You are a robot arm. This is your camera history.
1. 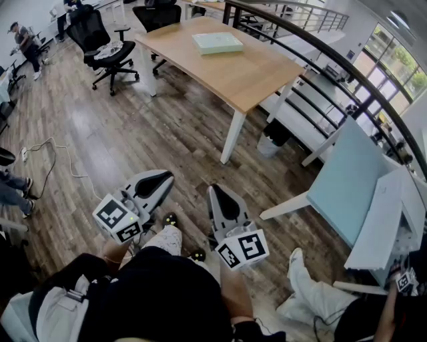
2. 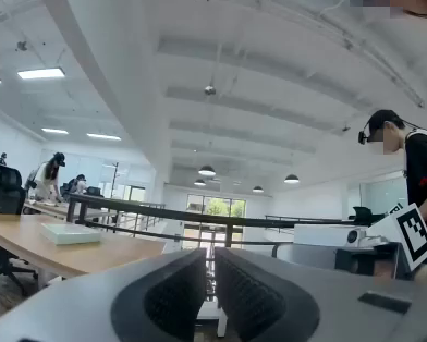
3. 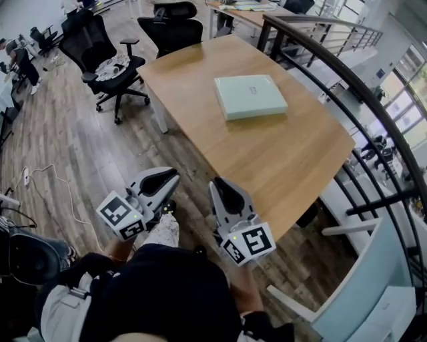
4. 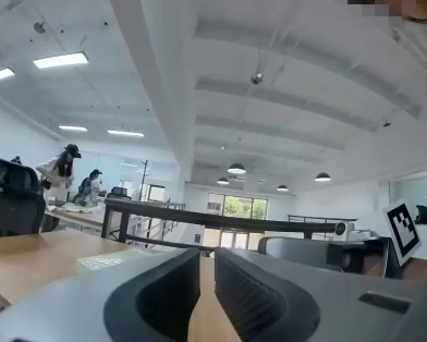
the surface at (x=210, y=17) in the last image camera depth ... 2.0 m
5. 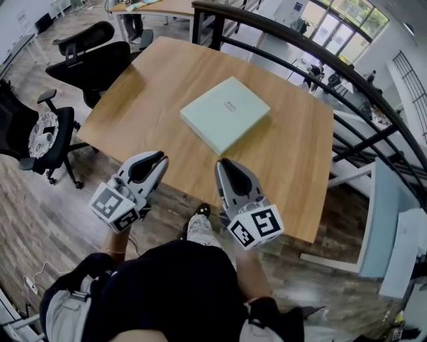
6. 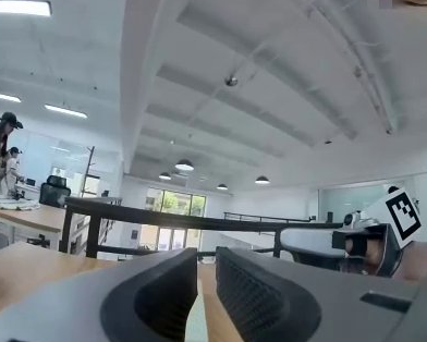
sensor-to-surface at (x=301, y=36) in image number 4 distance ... 2.0 m
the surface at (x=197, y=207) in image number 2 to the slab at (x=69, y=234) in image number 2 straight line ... 6.3 m
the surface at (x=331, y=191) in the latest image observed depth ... 6.0 m
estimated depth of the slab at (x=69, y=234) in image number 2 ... 0.7 m
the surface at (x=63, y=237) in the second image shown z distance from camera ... 0.7 m
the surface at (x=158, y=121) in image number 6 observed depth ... 5.0 m
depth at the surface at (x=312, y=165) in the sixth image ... 5.7 m
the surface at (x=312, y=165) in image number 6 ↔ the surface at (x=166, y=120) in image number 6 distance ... 5.4 m
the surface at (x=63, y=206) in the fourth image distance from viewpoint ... 1.5 m
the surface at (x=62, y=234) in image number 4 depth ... 0.8 m
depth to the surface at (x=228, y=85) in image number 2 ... 3.5 m
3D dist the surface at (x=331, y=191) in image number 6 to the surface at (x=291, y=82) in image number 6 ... 5.3 m
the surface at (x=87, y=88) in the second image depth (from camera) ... 3.7 m
